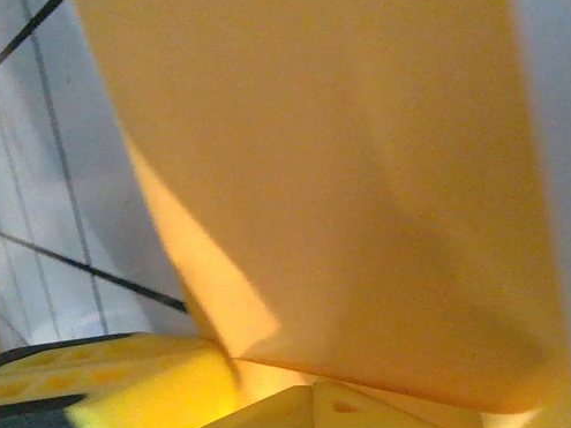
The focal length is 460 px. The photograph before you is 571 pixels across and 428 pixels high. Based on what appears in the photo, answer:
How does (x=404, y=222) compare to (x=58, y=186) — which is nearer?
(x=404, y=222)

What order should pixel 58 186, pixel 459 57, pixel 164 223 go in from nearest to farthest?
pixel 459 57
pixel 164 223
pixel 58 186

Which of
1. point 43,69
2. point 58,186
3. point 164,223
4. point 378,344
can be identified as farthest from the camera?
point 58,186

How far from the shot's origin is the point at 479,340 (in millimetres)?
64

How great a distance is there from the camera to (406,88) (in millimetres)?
65

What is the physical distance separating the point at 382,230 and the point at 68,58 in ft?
0.46

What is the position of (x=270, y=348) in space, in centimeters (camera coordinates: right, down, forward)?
(-0.4, 3.2, 10.6)

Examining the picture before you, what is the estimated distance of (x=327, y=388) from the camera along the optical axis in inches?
3.33

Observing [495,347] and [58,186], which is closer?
[495,347]

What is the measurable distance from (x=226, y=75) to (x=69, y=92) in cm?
10.0

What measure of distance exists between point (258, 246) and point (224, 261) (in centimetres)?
1.6

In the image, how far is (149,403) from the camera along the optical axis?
101 mm

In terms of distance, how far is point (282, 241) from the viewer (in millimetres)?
93

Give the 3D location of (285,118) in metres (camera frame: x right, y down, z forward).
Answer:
(0.000, -0.017, 0.085)

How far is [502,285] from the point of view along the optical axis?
0.06 meters

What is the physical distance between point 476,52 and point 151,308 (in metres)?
0.13

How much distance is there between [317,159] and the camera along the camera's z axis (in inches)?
3.17

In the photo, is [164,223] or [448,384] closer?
[448,384]

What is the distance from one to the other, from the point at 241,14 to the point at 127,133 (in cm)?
6.5

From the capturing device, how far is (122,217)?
15.9 cm

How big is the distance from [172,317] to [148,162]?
0.05 m

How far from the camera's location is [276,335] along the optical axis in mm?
103

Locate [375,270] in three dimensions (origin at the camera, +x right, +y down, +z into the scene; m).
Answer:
(0.015, 0.010, 0.076)
